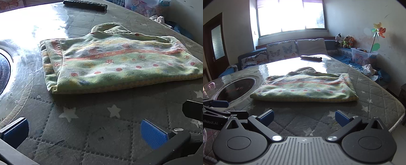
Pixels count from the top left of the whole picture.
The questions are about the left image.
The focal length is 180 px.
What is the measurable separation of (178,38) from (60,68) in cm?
38.7

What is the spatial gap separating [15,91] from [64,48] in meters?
0.12

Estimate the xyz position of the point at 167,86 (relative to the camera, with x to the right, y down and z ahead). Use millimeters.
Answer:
(115, 7, 289)

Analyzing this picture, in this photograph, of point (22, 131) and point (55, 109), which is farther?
point (55, 109)

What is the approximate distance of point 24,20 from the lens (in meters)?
0.46

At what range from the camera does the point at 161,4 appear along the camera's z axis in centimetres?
140.8

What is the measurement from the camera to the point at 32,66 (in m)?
0.28

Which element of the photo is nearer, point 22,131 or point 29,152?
point 22,131

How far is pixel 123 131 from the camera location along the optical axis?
207 millimetres

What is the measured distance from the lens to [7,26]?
1.371ft

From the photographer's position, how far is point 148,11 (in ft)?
4.91

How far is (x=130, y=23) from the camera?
0.52 meters

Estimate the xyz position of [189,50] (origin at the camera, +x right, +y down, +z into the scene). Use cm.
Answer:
(24.1, -8.3, 42.4)

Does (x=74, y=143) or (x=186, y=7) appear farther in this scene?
(x=186, y=7)

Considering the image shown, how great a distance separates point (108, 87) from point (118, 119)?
0.05m

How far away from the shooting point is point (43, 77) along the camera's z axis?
0.865 ft

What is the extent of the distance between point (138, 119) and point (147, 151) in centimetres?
4.8

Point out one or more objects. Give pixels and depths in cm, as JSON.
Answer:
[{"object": "toy bin", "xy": [145, 2], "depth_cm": 147.7}, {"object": "quilted table", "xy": [84, 138], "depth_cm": 19.3}, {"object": "remote control", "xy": [85, 5], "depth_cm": 59.9}]
